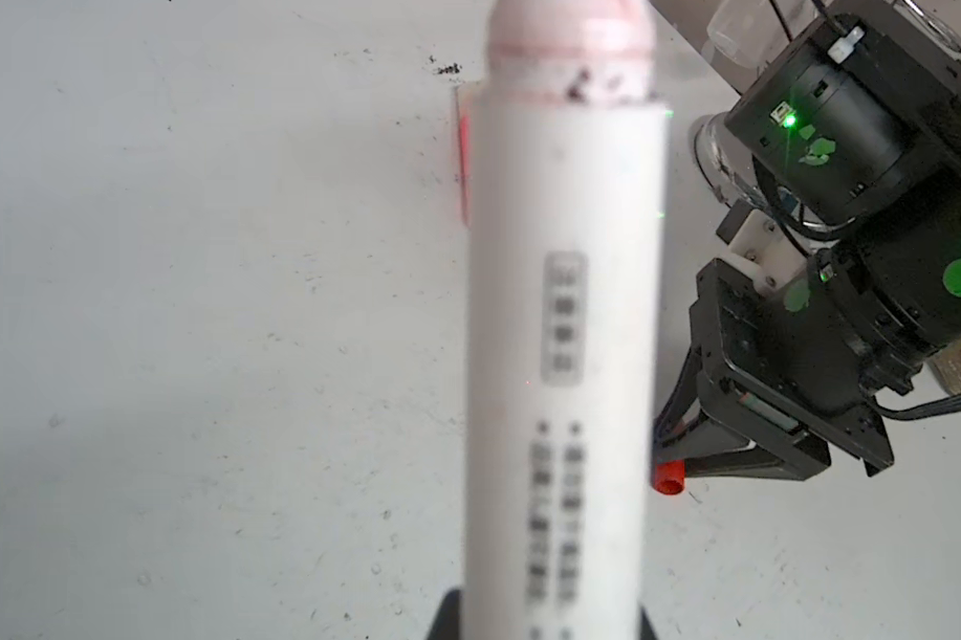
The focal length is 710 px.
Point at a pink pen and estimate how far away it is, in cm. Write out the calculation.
Pixel: (564, 115)
Edges: (470, 273), (658, 278)
Size in the image = √((658 − 470)² + (278 − 273)²) = 188 px
Real size ≈ 1.4 cm
Depth = focal length × real size ÷ size in the image = 710 × 1.4 ÷ 188 = 5.3 cm
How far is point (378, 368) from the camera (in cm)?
35.2
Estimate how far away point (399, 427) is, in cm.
33.5
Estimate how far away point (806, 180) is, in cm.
26.8
